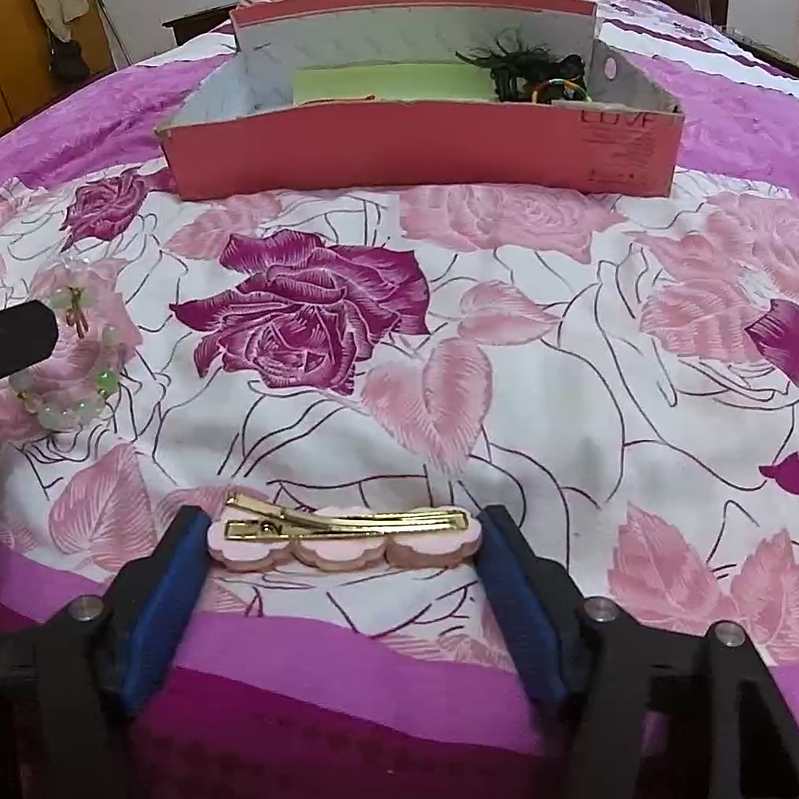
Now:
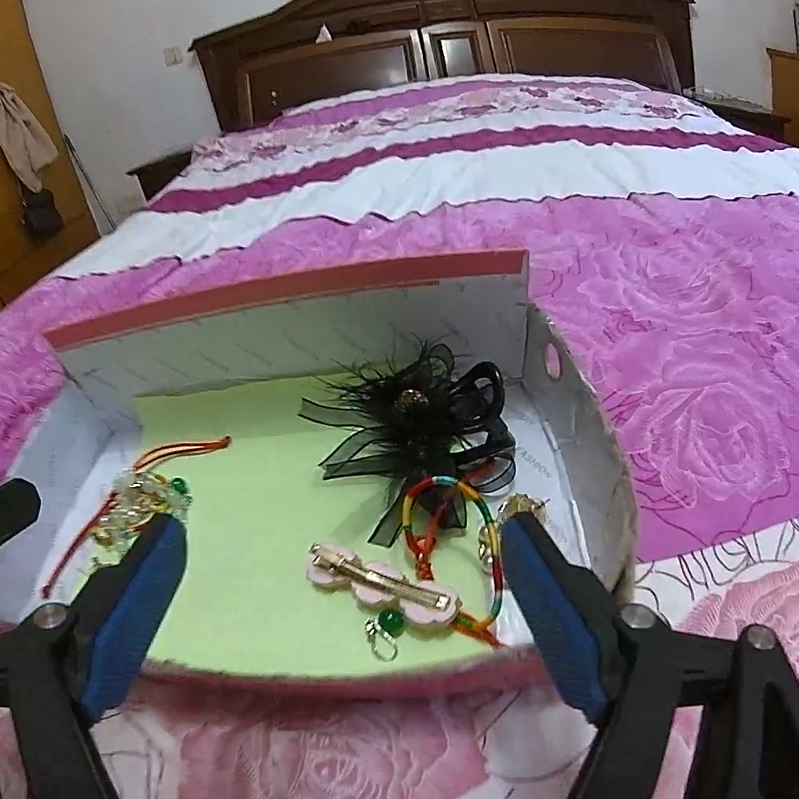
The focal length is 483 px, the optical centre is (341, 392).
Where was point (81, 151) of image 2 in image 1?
[111, 8]
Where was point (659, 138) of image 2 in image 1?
[684, 42]
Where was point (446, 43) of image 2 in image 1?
out of view
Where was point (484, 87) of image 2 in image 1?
out of view
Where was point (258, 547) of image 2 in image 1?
hidden
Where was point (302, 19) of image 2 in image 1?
out of view
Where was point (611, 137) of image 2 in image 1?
[641, 31]
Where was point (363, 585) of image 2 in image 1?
hidden
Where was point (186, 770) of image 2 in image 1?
[403, 211]
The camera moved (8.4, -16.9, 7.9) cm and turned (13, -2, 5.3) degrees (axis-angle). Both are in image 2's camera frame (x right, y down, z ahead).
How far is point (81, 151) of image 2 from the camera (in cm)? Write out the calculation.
In image 1: (111, 8)
Lens distortion: too large to triangulate
Depth: about 195.7 cm
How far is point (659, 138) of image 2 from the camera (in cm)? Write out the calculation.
In image 1: (684, 42)
Lens distortion: too large to triangulate
Depth: about 66.3 cm
